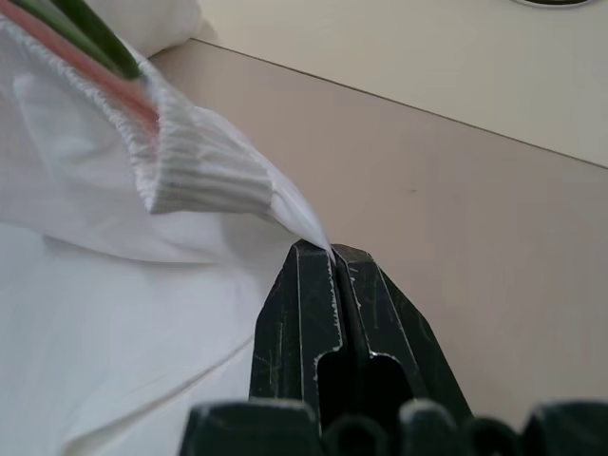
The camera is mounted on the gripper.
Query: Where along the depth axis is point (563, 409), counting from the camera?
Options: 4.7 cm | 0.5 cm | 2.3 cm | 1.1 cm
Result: 4.7 cm
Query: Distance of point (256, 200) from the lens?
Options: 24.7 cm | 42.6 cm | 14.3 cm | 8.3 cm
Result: 8.3 cm
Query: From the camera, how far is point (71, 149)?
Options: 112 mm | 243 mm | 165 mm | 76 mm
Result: 165 mm
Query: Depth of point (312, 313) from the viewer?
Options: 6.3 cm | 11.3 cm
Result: 6.3 cm
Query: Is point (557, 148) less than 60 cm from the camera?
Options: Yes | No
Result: Yes
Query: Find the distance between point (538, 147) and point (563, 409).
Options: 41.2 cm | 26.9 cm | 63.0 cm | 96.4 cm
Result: 26.9 cm
